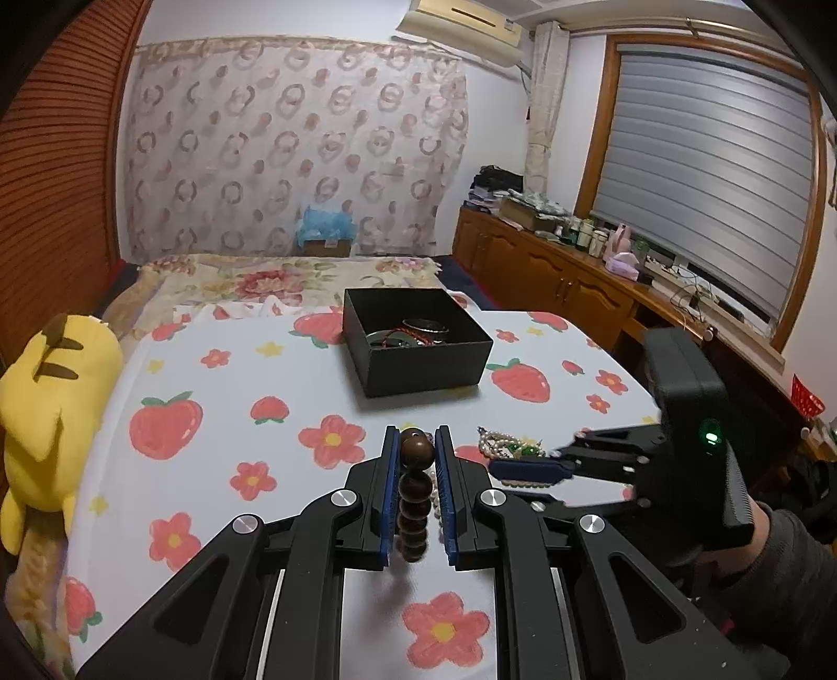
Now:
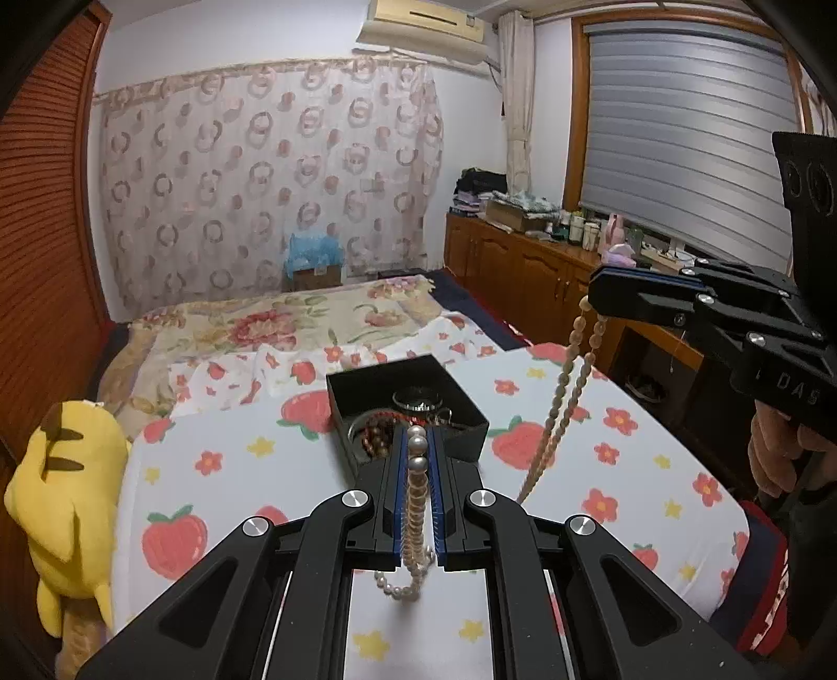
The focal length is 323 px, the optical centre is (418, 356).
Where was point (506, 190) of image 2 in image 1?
[521, 190]
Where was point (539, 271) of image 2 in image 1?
[544, 269]
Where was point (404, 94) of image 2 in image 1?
[435, 86]
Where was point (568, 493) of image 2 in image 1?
[562, 426]
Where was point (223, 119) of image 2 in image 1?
[257, 86]
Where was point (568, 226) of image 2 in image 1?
[577, 232]
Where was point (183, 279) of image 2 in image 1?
[195, 235]
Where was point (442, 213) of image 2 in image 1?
[456, 205]
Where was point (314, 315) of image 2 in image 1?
[321, 279]
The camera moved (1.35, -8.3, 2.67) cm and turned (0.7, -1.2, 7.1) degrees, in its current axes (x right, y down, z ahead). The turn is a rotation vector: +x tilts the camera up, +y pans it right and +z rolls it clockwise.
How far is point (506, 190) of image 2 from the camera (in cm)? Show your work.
In image 1: (521, 190)
Lens distortion: too large to triangulate
Estimated depth ≈ 198.6 cm
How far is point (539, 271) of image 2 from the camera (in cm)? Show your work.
In image 1: (544, 269)
Lens distortion: too large to triangulate
Estimated depth ≈ 159.0 cm
